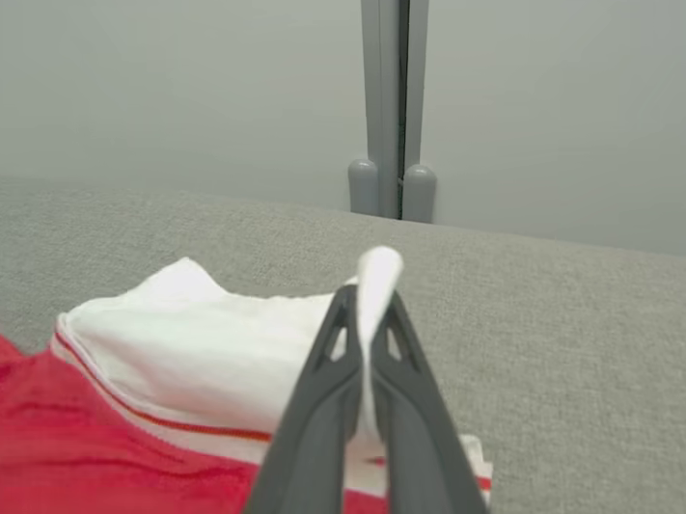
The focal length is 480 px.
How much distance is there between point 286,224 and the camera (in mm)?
292

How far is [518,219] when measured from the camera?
0.555 metres

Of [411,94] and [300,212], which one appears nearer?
[300,212]

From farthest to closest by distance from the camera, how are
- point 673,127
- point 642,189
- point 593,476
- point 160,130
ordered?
1. point 160,130
2. point 642,189
3. point 673,127
4. point 593,476

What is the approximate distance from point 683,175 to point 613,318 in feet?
1.111

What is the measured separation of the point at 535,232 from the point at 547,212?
0.110 ft

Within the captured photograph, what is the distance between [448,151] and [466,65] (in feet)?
0.318

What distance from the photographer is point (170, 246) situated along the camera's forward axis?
0.273 metres

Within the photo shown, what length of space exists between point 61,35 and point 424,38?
439mm

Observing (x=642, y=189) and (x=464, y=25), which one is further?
(x=642, y=189)

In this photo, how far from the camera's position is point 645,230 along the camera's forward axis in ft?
1.668

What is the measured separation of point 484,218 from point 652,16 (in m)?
0.260

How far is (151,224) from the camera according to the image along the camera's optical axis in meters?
0.293

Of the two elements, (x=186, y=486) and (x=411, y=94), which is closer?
(x=186, y=486)

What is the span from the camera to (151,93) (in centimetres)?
59.8

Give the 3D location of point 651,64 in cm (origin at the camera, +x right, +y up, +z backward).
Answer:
(27.5, 17.3, -40.4)

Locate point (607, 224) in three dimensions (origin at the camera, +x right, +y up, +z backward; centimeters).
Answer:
(30.1, 3.8, -51.9)

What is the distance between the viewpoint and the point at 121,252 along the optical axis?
27.0 cm

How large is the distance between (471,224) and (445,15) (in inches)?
9.52

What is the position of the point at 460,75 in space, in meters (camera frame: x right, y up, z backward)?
(0.117, 0.181, -0.469)

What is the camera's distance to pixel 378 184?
0.584 metres

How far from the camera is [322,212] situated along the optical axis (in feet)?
1.004

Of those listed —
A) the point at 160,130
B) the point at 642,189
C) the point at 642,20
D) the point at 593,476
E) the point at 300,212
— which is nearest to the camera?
the point at 593,476
